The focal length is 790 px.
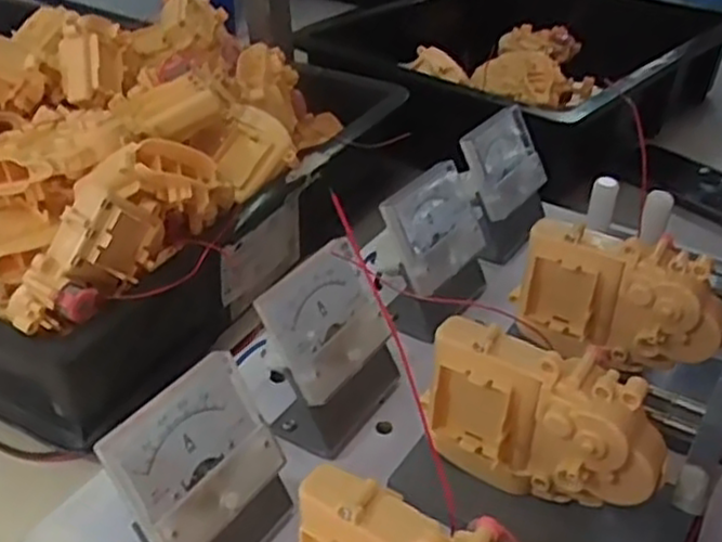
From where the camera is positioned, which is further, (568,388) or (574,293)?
(574,293)

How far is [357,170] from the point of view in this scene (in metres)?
0.740

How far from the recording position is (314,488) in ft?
0.856

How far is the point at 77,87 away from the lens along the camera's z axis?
54.9 cm

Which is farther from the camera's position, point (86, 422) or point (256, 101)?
point (256, 101)

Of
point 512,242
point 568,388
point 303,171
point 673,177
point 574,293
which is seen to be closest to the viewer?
point 568,388

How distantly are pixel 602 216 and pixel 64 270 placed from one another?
32.5 centimetres

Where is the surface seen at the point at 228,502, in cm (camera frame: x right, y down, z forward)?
(-5.1, 8.9, 30.4)

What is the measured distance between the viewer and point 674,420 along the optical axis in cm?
30.9

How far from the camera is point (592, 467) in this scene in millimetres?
303

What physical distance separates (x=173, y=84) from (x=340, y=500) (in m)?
0.370

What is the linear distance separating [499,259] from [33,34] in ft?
1.433

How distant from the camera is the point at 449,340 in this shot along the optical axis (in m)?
0.326

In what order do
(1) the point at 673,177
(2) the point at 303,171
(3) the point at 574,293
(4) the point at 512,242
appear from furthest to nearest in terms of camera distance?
(1) the point at 673,177 → (2) the point at 303,171 → (4) the point at 512,242 → (3) the point at 574,293

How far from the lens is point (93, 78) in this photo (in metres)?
0.552

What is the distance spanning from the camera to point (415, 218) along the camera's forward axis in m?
0.437

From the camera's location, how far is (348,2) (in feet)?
4.219

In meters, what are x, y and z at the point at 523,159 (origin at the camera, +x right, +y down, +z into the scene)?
(0.105, -0.072, 0.515)

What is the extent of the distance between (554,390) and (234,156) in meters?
0.329

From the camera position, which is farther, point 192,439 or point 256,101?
point 256,101

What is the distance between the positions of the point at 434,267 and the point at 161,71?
25.9 centimetres

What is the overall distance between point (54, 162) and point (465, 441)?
0.933 feet

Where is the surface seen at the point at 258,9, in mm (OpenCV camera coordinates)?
(-93, -235, 711)
